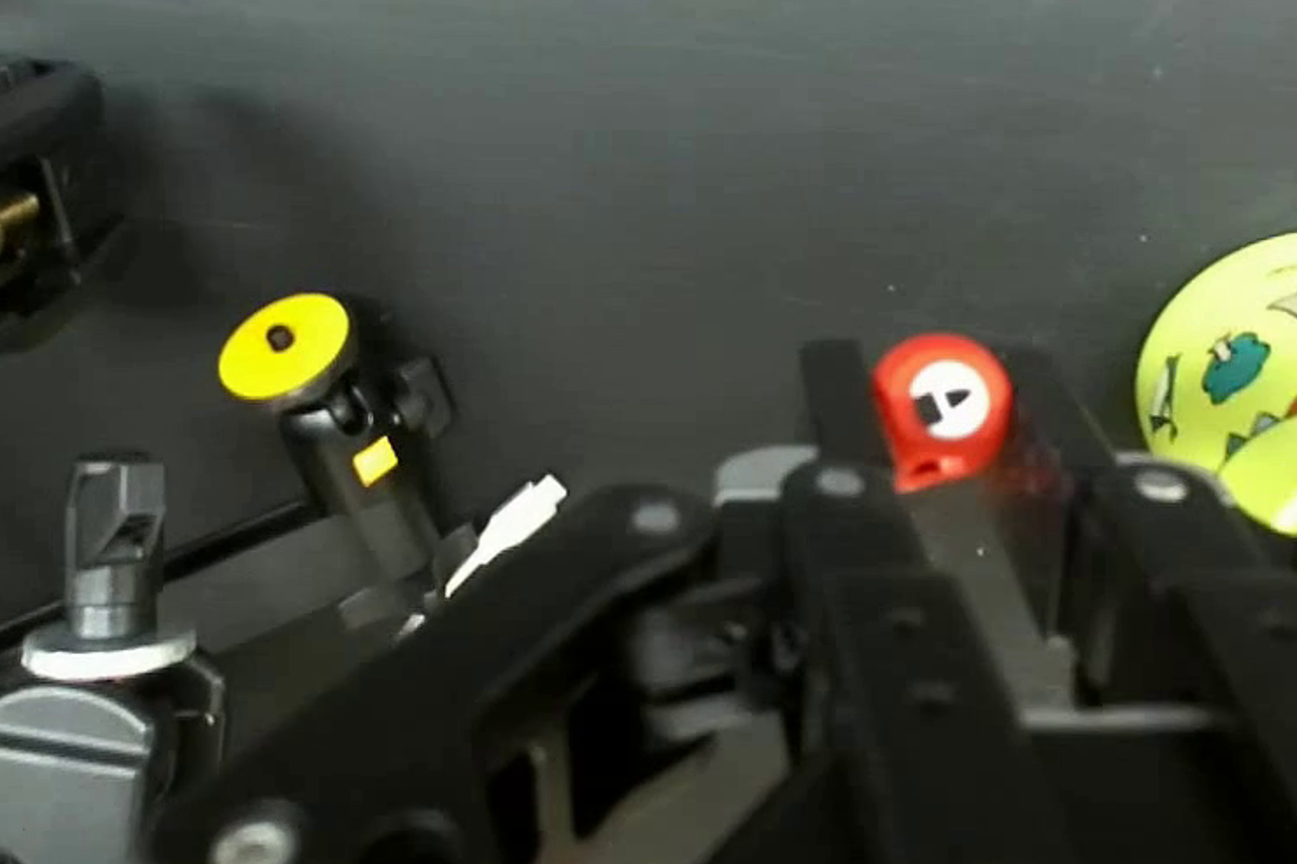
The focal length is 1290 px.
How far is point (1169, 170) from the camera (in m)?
0.323
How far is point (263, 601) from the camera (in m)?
0.342
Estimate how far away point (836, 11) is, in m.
0.312
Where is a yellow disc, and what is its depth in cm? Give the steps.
Position in the image: (286, 342)
Edge pixels: (219, 379), (348, 314)
Apparent span = sqrt((348 - 219)^2 + (379 - 314)^2) = 144 px
True span ≈ 3.4 cm
Depth = focal length * true span / apparent span = 1290 * 3.4 / 144 = 30.5 cm
